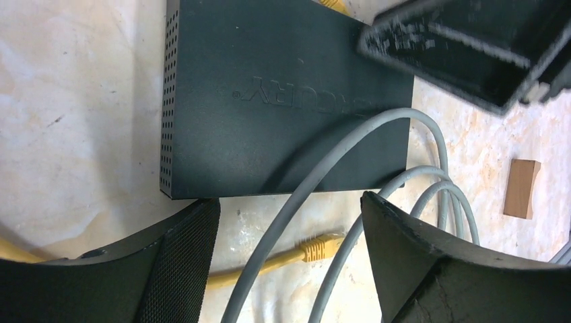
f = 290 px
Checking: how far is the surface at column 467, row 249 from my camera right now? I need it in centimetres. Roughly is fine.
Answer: 8
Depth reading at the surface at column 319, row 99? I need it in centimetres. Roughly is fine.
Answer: 15
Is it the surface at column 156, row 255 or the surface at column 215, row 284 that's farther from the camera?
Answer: surface at column 215, row 284
